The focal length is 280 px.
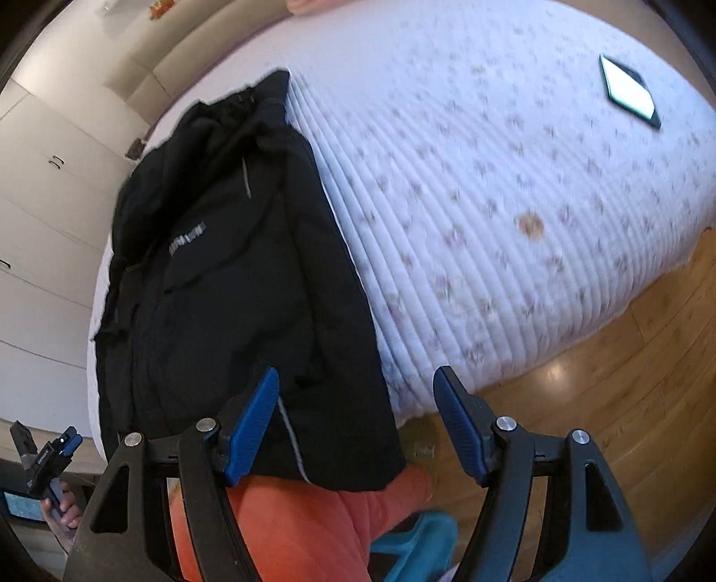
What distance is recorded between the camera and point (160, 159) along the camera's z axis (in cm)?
31.9

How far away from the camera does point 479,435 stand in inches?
2.76

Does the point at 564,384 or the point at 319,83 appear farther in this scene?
the point at 564,384

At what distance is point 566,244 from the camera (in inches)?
7.15

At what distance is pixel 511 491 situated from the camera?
0.157ft

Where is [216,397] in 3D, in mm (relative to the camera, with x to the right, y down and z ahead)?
(-131, 94, 221)

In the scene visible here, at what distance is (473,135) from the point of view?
23.5cm

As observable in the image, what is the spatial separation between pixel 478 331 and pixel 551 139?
218 millimetres

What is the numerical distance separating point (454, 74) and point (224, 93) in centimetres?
84.0

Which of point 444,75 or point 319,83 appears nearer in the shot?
point 444,75

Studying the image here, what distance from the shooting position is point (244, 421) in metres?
0.08

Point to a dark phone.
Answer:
(629, 92)

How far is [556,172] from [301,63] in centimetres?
64.7

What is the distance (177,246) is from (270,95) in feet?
0.92

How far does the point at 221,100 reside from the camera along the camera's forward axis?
37.1 centimetres

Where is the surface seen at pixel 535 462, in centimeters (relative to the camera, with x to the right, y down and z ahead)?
(5.4, 5.0, 5.9)

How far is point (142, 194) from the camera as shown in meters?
0.32
